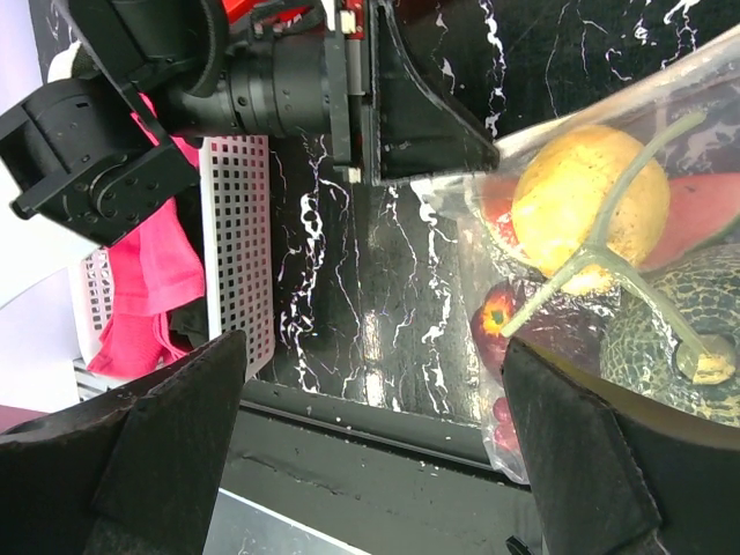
The spot at pixel (224, 30) sits 8.6in from the camera.
The spot at pixel (720, 28) sits 9.6in from the camera.
The spot at pixel (384, 236) sits 15.3in from the camera.
The spot at pixel (483, 80) sits 12.6in from the camera.
The spot at pixel (549, 463) sits 4.2in from the camera.
